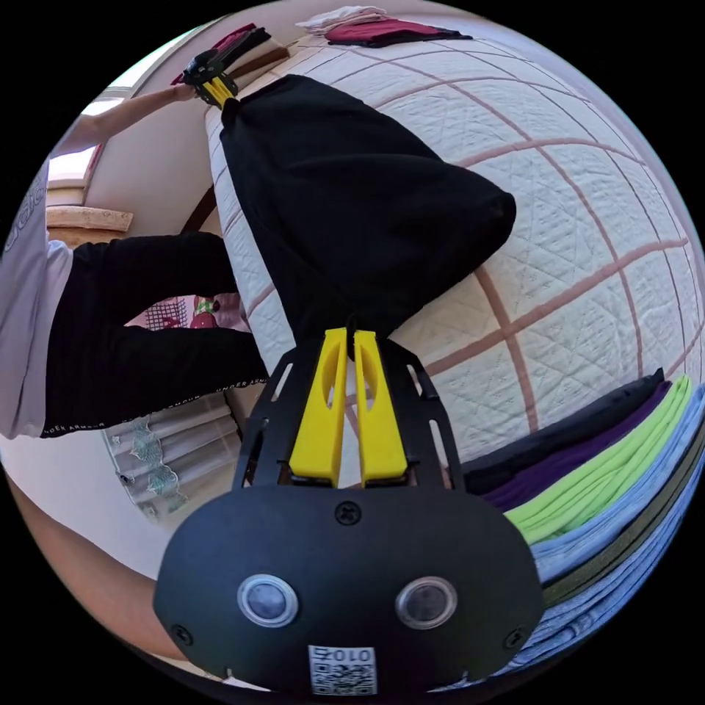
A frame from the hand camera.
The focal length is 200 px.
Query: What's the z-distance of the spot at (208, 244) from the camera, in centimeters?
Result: The depth is 40.8 cm.
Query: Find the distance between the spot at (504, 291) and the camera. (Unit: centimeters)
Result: About 15.2 cm from the camera.
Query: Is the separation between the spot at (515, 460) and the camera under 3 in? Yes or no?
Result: No.
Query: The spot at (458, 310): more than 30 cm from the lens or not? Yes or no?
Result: No.
